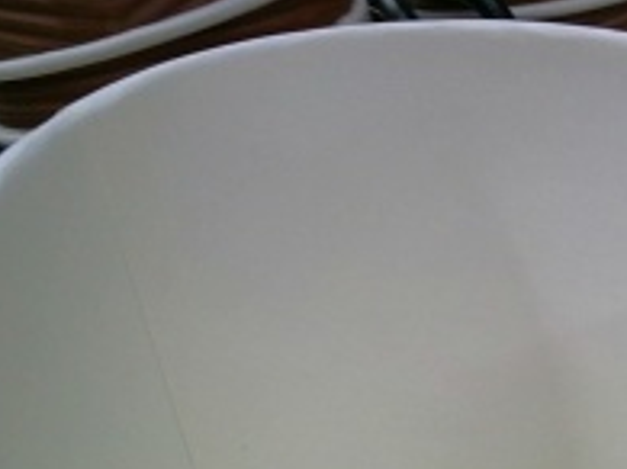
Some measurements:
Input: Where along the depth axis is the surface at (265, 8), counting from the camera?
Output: approx. 13.0 centimetres
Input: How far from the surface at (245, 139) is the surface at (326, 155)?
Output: approx. 1.0 centimetres
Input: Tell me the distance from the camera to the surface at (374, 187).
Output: approx. 8.8 centimetres
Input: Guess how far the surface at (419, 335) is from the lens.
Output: approx. 9.4 centimetres
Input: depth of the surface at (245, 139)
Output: approx. 8.4 centimetres
